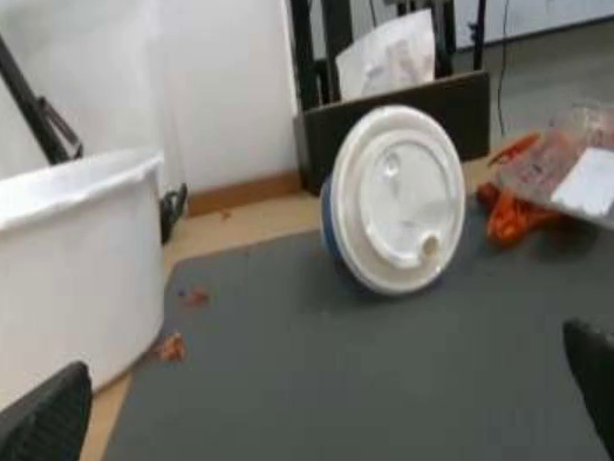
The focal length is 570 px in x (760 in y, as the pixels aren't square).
Q: How wide do my fingers need to spread to hold the white-lidded blue cup? Reply in plain English.
A: About 3.5 inches.
Q: What depth does the camera see the white-lidded blue cup at? Reply in plain English.
A: Looks like 14.1 inches.
